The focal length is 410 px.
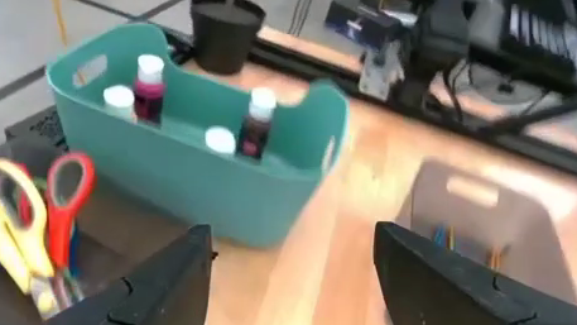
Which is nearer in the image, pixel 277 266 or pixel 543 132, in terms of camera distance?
pixel 277 266

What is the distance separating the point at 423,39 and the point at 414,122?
0.454 ft

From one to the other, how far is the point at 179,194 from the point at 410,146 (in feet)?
1.317

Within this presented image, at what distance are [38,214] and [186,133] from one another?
0.250 metres

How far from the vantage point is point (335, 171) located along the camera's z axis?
1.791ft

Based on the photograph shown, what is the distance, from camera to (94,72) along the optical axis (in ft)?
1.375

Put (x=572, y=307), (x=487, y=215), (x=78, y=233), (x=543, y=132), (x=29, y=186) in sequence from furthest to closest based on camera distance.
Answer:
1. (x=543, y=132)
2. (x=487, y=215)
3. (x=78, y=233)
4. (x=29, y=186)
5. (x=572, y=307)

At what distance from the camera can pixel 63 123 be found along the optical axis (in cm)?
35.0

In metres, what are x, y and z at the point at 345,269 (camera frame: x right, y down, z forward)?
(0.057, 0.110, 0.424)

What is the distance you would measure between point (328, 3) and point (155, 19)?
4.719ft

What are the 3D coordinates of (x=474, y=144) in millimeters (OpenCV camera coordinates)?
(304, -29, 703)

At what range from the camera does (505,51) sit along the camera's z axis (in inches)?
36.31

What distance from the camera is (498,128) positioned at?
690 millimetres

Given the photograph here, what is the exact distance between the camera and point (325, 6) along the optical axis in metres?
3.370

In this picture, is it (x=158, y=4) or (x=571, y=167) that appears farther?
(x=158, y=4)

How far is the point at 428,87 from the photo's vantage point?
70.1 centimetres

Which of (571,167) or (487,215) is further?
(571,167)

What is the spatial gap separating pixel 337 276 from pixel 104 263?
0.734 ft

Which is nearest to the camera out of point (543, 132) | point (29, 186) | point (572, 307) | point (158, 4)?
point (572, 307)

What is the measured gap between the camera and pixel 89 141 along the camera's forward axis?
354mm

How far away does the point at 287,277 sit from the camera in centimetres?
39.6

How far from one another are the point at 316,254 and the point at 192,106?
240 mm

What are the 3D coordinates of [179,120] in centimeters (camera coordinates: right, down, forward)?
(-14.3, -5.5, 52.6)
